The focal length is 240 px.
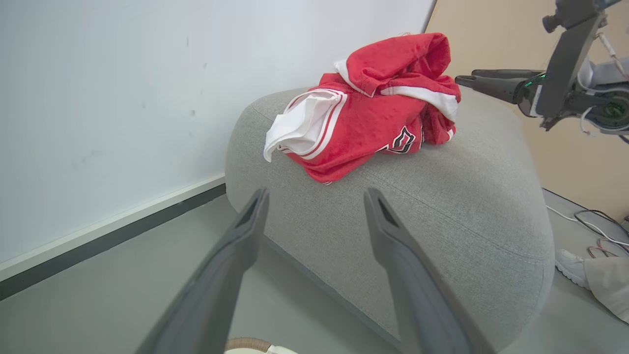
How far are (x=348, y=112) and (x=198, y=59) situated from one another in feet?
1.054

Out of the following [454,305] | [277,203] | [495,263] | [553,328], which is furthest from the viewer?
[553,328]

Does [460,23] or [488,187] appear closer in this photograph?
[488,187]

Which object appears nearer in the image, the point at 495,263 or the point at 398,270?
the point at 398,270

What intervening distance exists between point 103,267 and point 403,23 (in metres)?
1.363

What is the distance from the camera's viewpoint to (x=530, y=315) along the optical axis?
0.277 m

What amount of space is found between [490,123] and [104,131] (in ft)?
2.587

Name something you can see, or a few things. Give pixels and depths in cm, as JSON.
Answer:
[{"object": "white wall", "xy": [98, 73], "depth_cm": 32.7}]

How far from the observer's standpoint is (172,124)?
1.495 feet

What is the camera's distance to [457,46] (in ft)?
3.936

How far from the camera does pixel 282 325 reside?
1.432ft

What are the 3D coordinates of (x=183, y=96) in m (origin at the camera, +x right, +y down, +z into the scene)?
(-0.256, -0.174, 0.447)

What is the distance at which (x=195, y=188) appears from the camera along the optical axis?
1.851ft

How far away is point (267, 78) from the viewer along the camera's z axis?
592 millimetres

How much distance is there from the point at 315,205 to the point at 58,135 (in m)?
0.392

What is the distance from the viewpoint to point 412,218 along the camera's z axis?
0.304 metres

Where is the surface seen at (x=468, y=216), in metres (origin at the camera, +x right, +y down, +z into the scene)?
(0.189, 0.037, 0.291)

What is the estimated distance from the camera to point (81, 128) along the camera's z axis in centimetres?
34.1
